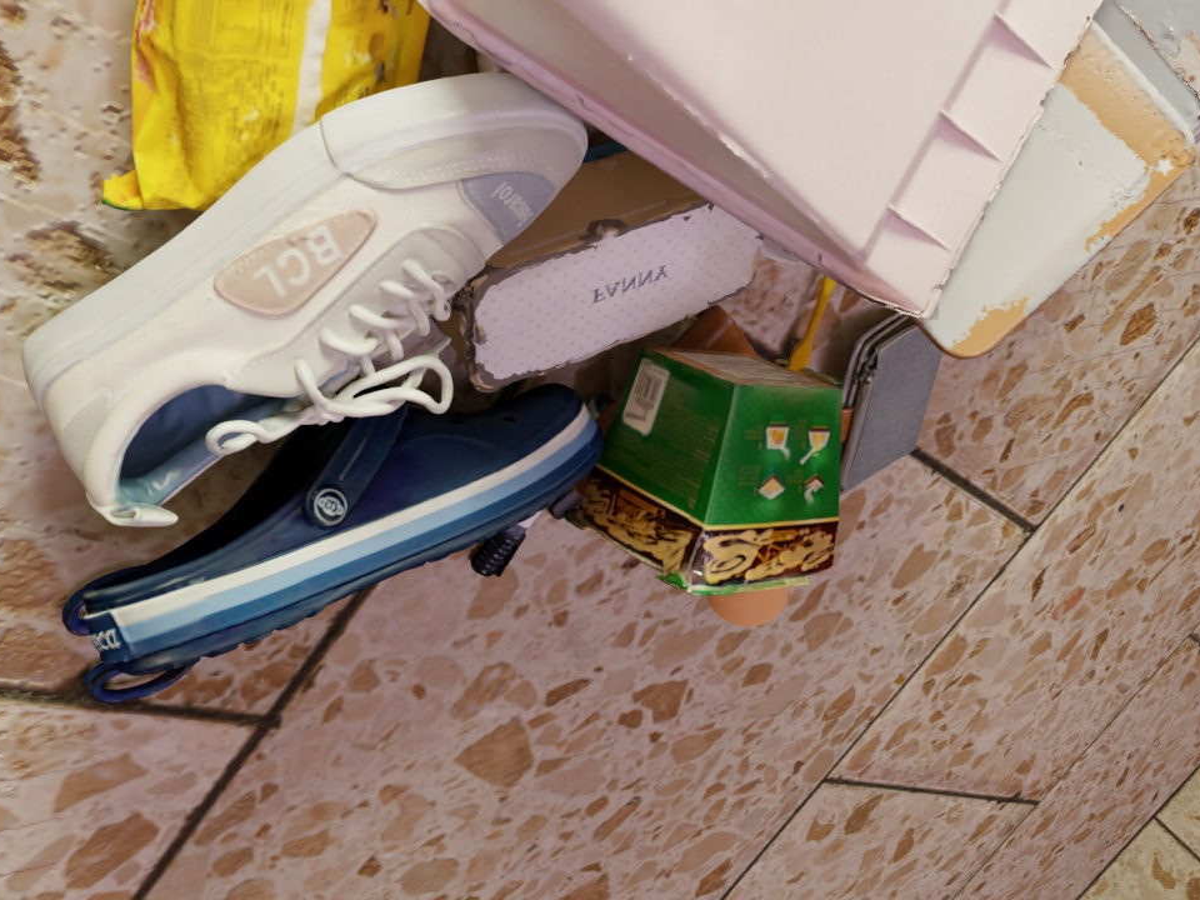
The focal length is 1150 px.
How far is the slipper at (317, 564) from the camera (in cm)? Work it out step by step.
Edge pixels: (70, 624), (583, 400)
Physical size across the line of sight ≈ 26.4 cm
Size in pixels = √((583 - 70)² + (624 - 400)²) = 560 px
Distance from the camera = focal length · physical size / size in pixels = 1150 · 26.4 / 560 = 54.2 cm
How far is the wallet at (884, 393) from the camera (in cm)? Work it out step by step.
Edge pixels: (896, 314), (844, 493)
Physical size across the line of sight ≈ 13.0 cm
Size in pixels = √((896 - 844)² + (493 - 314)²) = 186 px
Distance from the camera = focal length · physical size / size in pixels = 1150 · 13.0 / 186 = 80.4 cm
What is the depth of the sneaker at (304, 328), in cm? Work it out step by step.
Edge pixels: (83, 489), (575, 118)
Physical size across the line of sight ≈ 23.7 cm
Size in pixels = √((575 - 83)² + (489 - 118)²) = 616 px
Distance from the camera = focal length · physical size / size in pixels = 1150 · 23.7 / 616 = 44.2 cm
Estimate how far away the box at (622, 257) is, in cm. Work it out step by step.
Edge pixels: (458, 355), (756, 232)
Physical size across the line of sight ≈ 15.7 cm
Size in pixels = √((756 - 458)² + (355 - 232)²) = 322 px
Distance from the camera = focal length · physical size / size in pixels = 1150 · 15.7 / 322 = 56.1 cm
